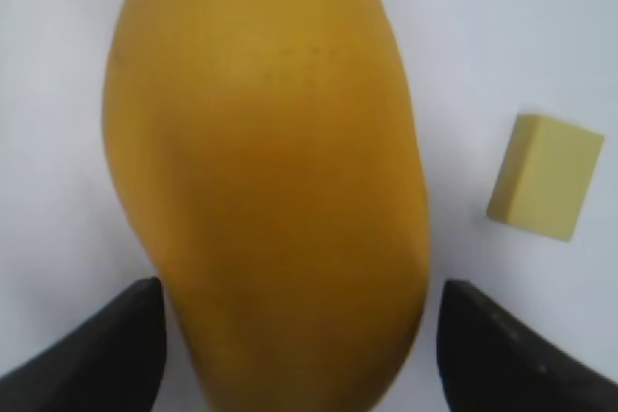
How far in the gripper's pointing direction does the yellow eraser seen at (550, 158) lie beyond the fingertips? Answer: 3.2 centimeters
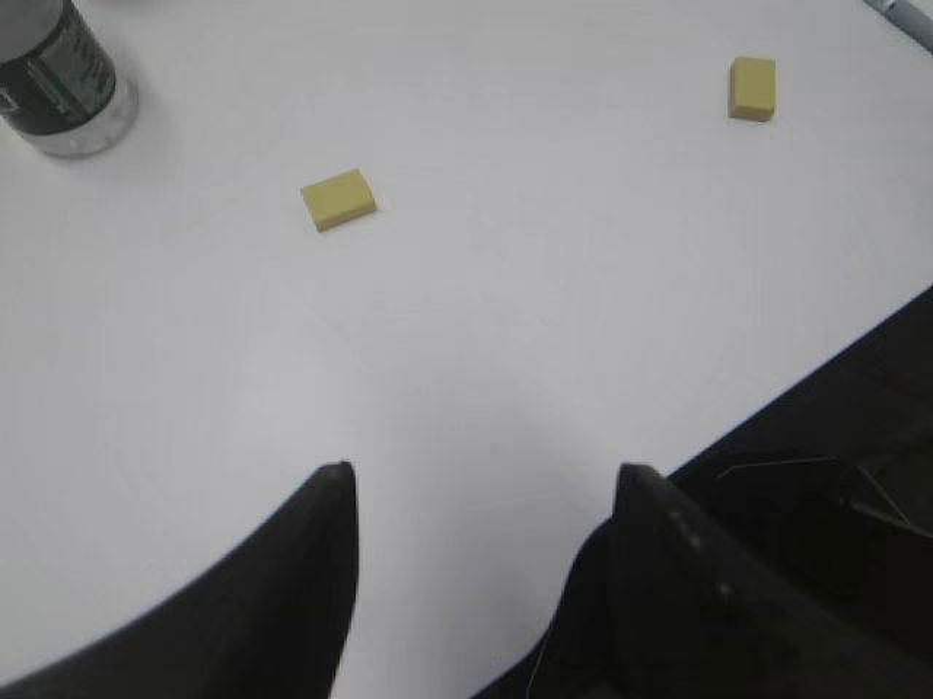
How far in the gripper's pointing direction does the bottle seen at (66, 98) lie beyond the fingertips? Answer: 24.6 centimeters
